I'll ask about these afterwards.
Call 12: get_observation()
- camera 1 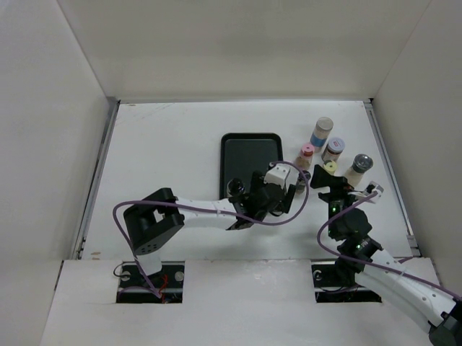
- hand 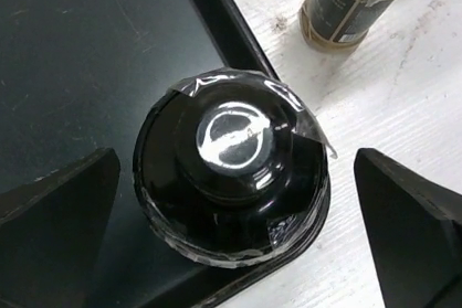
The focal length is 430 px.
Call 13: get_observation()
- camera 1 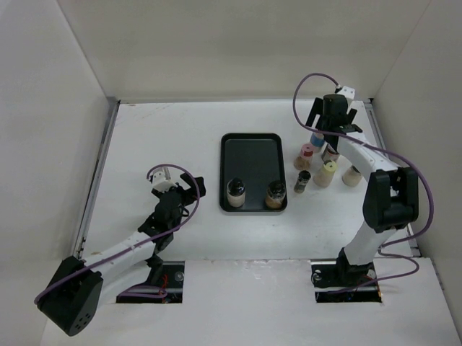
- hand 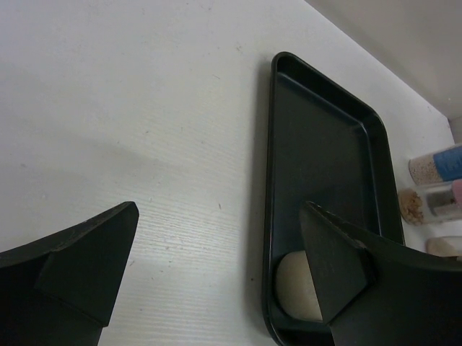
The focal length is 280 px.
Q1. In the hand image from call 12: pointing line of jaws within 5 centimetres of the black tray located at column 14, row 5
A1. nope

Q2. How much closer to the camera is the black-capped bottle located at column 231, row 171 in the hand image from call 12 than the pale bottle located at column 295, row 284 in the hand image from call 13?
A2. 13.6 centimetres

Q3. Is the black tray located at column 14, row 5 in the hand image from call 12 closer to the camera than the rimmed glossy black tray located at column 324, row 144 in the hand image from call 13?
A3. yep

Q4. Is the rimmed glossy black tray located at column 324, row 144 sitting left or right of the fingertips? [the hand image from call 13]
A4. right

